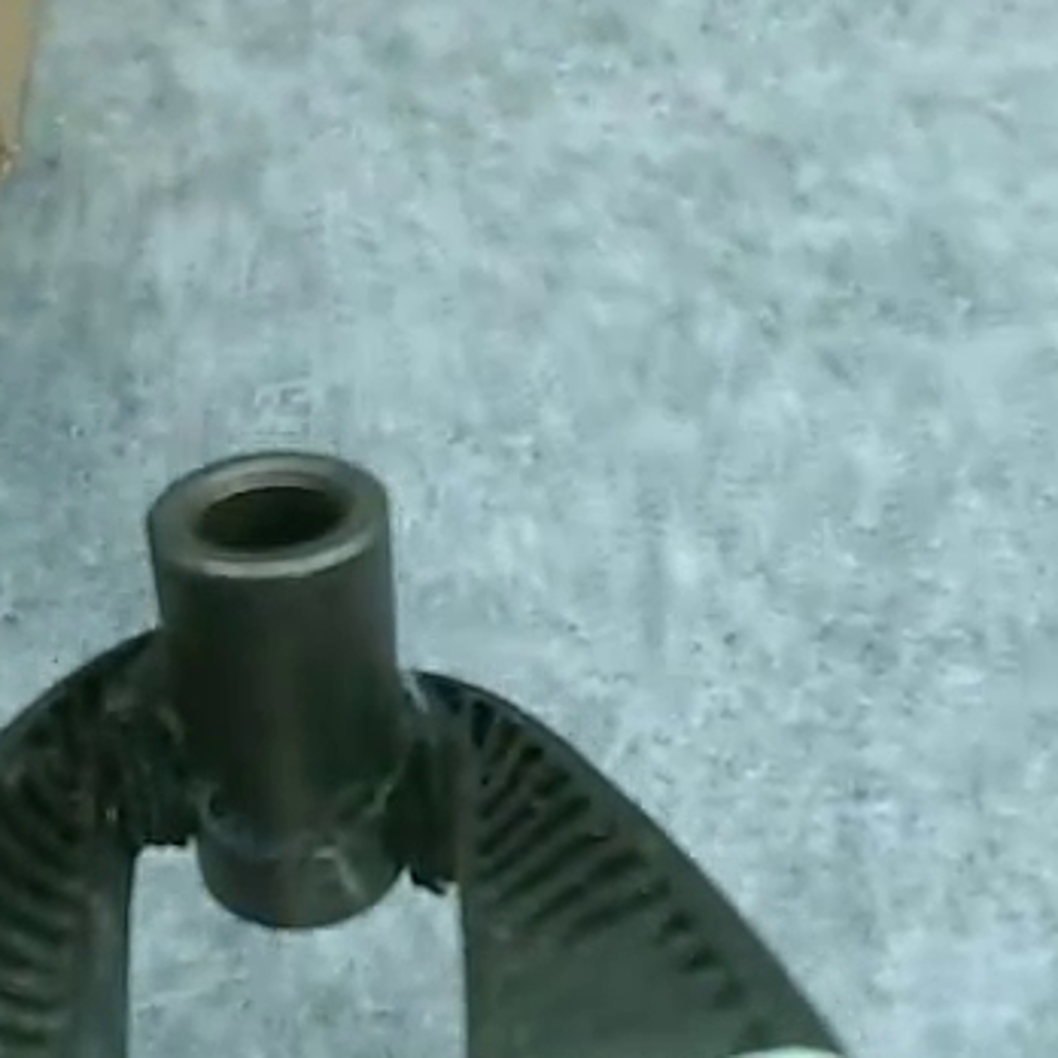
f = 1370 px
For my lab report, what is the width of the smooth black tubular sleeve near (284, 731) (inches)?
0.7in.
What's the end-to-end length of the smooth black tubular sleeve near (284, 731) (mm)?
38mm.
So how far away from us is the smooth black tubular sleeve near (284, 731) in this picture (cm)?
10.4cm.
